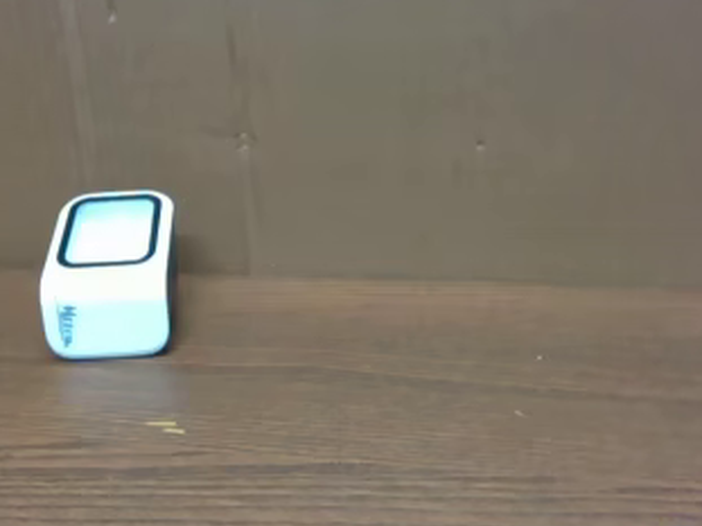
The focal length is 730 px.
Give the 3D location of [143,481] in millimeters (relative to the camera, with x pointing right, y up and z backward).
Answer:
(-116, -122, -393)

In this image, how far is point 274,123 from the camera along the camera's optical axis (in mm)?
612

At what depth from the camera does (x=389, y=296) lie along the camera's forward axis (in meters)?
0.615

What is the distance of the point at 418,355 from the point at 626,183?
223 millimetres

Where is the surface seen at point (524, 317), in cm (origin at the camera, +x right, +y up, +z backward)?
(13.4, -4.3, -58.1)

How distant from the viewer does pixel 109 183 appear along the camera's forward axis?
650mm

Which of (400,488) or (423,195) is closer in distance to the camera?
(400,488)

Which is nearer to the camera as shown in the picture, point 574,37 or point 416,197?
point 574,37

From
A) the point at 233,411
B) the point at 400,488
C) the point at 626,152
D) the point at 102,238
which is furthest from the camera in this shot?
the point at 626,152

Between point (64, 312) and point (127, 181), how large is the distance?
0.179 m

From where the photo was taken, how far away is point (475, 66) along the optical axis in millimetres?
579

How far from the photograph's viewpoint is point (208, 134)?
0.623 metres

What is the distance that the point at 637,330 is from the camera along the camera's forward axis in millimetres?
556

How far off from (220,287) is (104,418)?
0.682 ft

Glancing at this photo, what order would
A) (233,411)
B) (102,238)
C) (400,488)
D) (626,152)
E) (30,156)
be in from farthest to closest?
(30,156) → (626,152) → (102,238) → (233,411) → (400,488)

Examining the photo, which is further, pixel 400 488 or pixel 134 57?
pixel 134 57

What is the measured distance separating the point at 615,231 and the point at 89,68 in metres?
0.457

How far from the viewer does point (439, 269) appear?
0.641 meters

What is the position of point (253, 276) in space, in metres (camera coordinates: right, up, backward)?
(-0.089, -0.013, -0.661)

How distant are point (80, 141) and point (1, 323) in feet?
0.576

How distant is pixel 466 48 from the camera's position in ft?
1.887

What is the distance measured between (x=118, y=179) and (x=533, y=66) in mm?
361

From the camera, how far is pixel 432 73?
584mm
